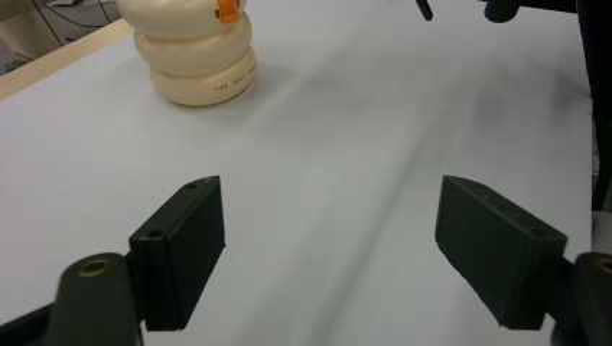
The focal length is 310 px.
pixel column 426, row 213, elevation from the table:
0 inches
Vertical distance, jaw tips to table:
4 inches
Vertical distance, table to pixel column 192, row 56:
2 inches
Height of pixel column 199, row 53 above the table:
2 inches
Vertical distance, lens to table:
7 inches
